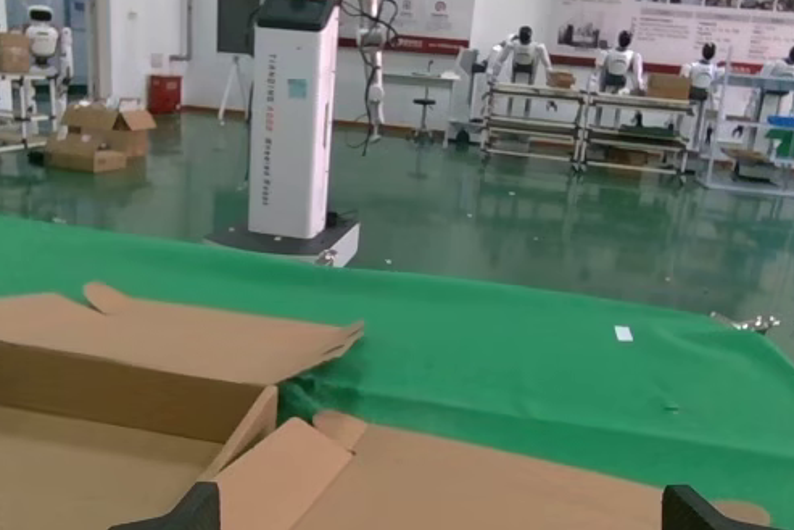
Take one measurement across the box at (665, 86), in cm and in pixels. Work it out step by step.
Real size ≈ 37.6 cm
Edges: (648, 84), (690, 89)
Size in pixels = sqrt((690 - 648)^2 + (89 - 84)^2) = 42 px
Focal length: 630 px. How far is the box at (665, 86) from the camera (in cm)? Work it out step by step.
Depth = focal length * real size / size in pixels = 630 * 37.6 / 42 = 564.0 cm
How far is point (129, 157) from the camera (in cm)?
512.4
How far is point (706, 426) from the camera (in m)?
0.54
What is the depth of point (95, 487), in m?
0.41
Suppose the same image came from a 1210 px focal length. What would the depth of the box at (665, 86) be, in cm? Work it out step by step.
Depth = focal length * real size / size in pixels = 1210 * 37.6 / 42 = 1083.2 cm
